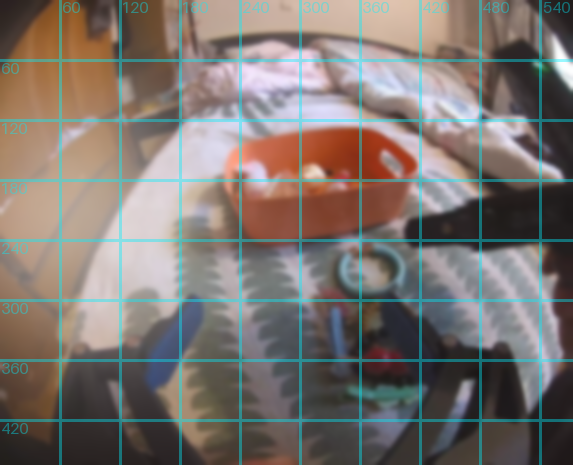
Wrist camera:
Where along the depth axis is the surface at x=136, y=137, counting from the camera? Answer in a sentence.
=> Seen from the camera, the surface at x=136, y=137 lies at a depth of 1.210 meters.
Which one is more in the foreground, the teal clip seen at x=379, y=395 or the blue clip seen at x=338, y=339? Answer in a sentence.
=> Comparing the teal clip seen at x=379, y=395 and the blue clip seen at x=338, y=339, the smaller distance from the camera belongs to the teal clip.
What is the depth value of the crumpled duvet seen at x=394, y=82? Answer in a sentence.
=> From the viewpoint of this photo, the crumpled duvet seen at x=394, y=82 is 0.892 meters away.
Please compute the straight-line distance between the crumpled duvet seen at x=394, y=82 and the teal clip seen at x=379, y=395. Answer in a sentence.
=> The Euclidean distance from the crumpled duvet seen at x=394, y=82 to the teal clip seen at x=379, y=395 measures 1.317 meters.
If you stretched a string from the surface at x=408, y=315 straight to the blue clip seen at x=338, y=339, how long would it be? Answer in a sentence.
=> A string stretched from the surface at x=408, y=315 to the blue clip seen at x=338, y=339 would measure 0.077 meters.
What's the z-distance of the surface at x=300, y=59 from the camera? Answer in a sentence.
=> Along the camera's viewing axis, the surface at x=300, y=59 is 0.872 meters out.
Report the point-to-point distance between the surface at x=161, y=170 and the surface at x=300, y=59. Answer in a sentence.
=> The surface at x=300, y=59 lies at a distance from the surface at x=161, y=170 of about 0.960 meters.
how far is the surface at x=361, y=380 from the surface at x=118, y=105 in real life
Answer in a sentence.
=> The distance from the surface at x=118, y=105 to the surface at x=361, y=380 is 1.740 meters.
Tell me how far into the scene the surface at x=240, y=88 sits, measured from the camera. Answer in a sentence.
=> The distance between the lens and the surface at x=240, y=88 is 0.740 meters.
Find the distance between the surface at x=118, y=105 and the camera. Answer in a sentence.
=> The camera sees the surface at x=118, y=105 at a depth of 0.965 meters.
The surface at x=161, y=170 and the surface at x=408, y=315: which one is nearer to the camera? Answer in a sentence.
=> The surface at x=161, y=170 and the surface at x=408, y=315 differ in depth, and the closer of them is the surface at x=408, y=315.
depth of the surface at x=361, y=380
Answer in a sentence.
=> From where the picture was taken, the surface at x=361, y=380 is about 0.123 meters away.
